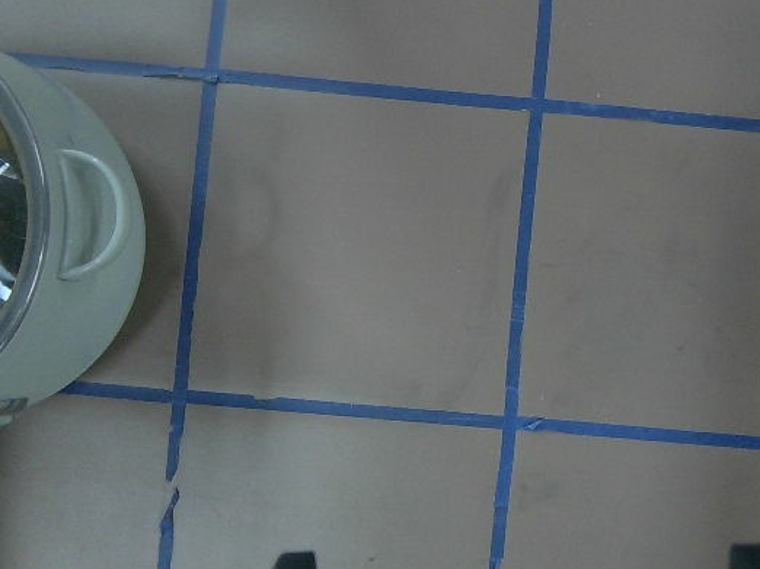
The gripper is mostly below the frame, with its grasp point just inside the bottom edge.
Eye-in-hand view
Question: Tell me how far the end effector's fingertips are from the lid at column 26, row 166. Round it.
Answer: I estimate 0.36 m.

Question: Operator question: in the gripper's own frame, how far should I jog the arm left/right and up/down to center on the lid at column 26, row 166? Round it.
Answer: Shift 0.26 m left and 0.12 m up.

